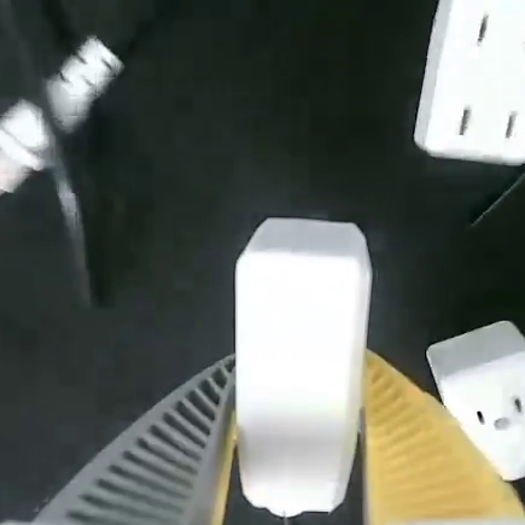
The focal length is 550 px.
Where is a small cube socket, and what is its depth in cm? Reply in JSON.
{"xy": [493, 392], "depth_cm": 17.1}
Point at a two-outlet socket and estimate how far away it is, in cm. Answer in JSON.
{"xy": [490, 79], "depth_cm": 13.9}
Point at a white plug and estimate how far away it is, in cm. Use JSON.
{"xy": [70, 99], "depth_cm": 15.3}
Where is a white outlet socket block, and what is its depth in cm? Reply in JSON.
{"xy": [299, 412], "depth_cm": 10.3}
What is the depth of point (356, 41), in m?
0.15
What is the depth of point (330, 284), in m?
0.09
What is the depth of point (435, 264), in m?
0.18
